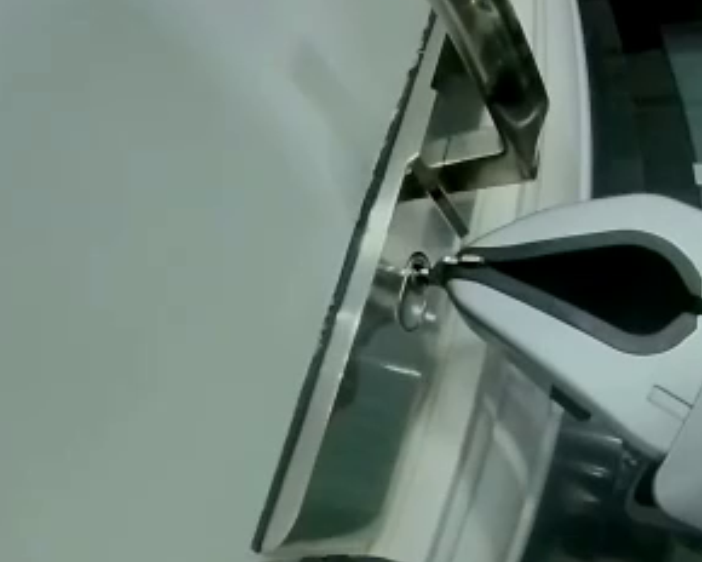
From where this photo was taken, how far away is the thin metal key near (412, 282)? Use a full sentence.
From the lens, the thin metal key near (412, 282) is about 6.7 inches away.
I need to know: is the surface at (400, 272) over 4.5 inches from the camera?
yes
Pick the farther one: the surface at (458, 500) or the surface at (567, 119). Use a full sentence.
Given the surface at (458, 500) and the surface at (567, 119), the farther one from the lens is the surface at (567, 119).
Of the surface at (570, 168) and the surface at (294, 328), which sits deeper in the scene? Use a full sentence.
Of the surface at (570, 168) and the surface at (294, 328), the one with the larger depth is the surface at (570, 168).
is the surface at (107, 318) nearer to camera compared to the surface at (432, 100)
yes
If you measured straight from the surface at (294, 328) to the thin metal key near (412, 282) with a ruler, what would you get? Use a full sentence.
Taking depth into account, the surface at (294, 328) and the thin metal key near (412, 282) are 2.5 inches apart.
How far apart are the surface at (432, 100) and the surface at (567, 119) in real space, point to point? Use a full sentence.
A straight line from the surface at (432, 100) to the surface at (567, 119) would be 8.4 inches long.
